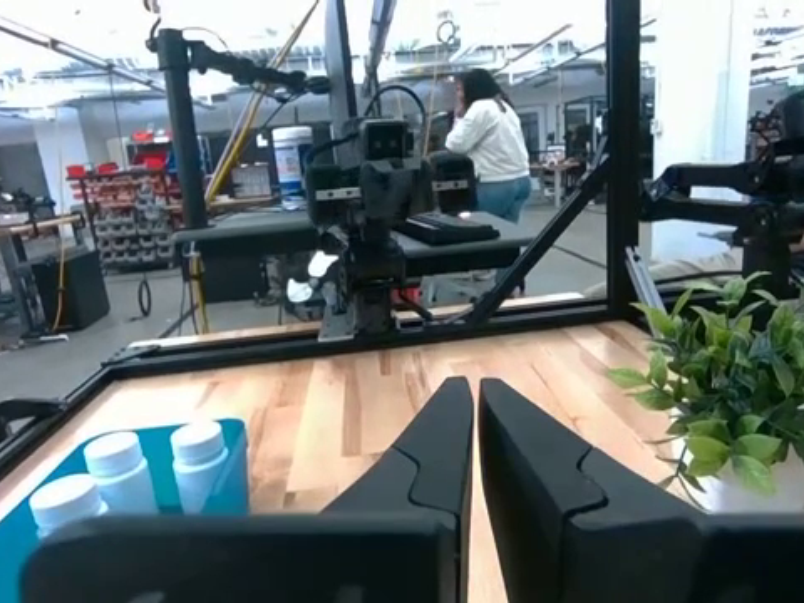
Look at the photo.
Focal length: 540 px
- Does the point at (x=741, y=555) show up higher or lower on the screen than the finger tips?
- Lower
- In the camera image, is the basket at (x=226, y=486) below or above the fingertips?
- Below
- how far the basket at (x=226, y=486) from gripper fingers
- About 0.342 m
